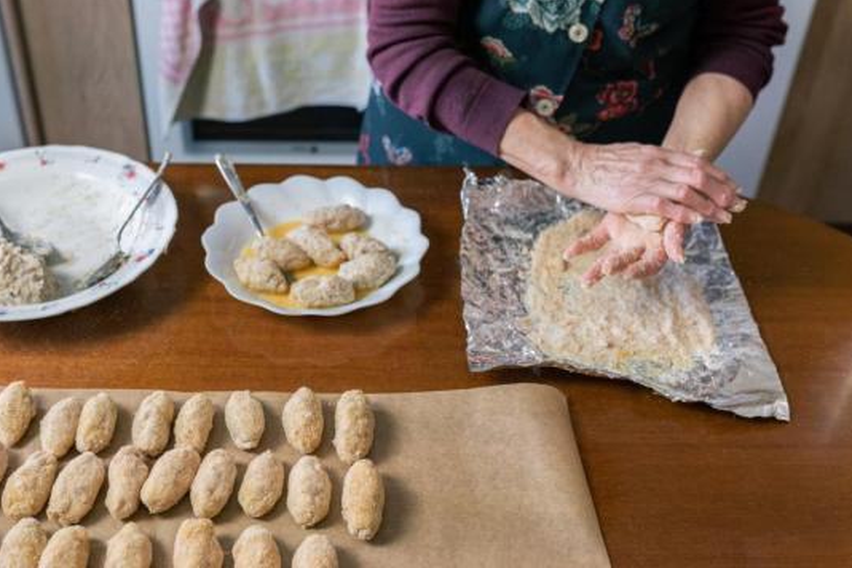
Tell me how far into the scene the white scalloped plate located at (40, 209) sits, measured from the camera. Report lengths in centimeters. 123.8 centimeters
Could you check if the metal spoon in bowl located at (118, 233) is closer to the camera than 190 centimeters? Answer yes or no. yes
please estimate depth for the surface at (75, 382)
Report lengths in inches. 41.9 inches
